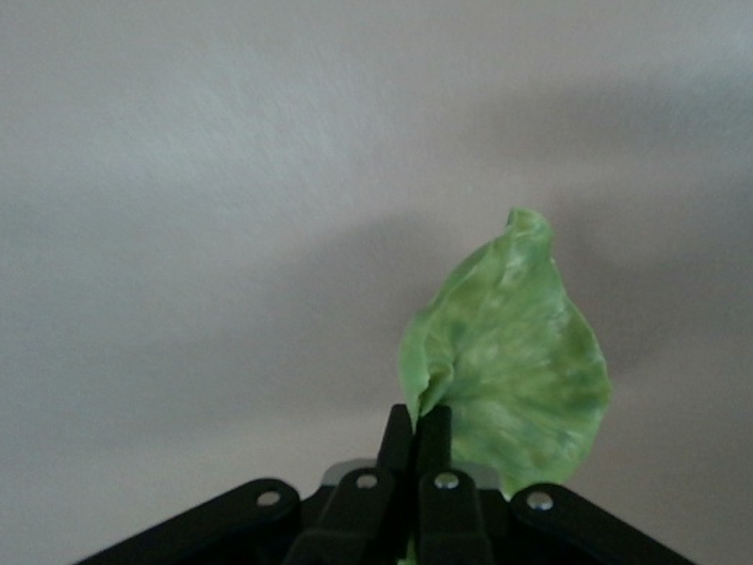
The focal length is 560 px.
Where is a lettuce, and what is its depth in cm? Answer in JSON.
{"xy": [512, 374], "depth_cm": 16.8}
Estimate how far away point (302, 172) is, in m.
0.271
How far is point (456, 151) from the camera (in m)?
0.267
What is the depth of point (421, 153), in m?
0.267
